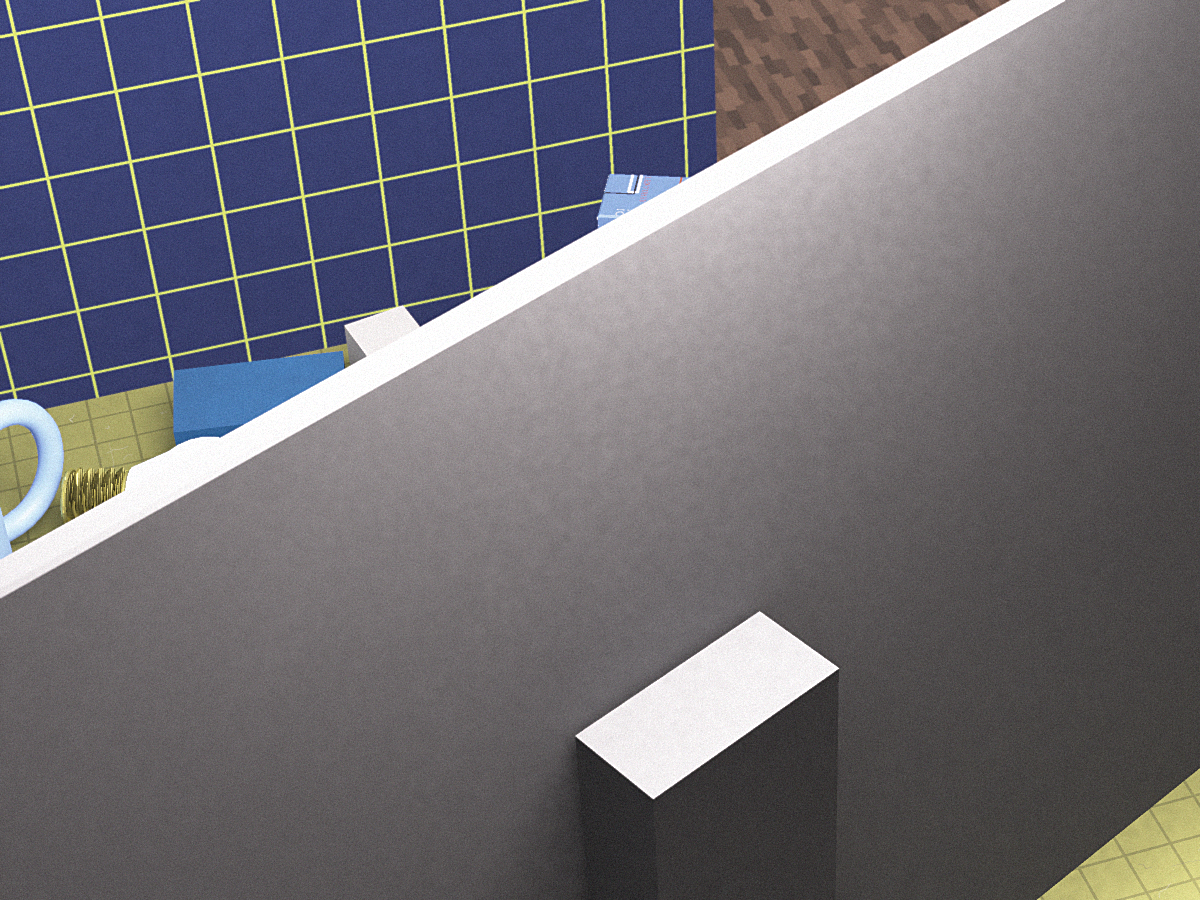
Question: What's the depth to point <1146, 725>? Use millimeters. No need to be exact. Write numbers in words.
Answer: Seven hundred fifty-four millimetres

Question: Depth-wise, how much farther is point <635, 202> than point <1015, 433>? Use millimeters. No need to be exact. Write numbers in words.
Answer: Four hundred seventeen millimetres

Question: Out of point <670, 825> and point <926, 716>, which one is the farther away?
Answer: Point <926, 716>

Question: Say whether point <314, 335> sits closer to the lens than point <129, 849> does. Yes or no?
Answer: No

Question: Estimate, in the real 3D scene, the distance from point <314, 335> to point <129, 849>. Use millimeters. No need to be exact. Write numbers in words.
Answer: One thousand eighty-five millimetres

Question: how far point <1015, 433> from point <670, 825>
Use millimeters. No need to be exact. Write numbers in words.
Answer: One hundred forty-one millimetres

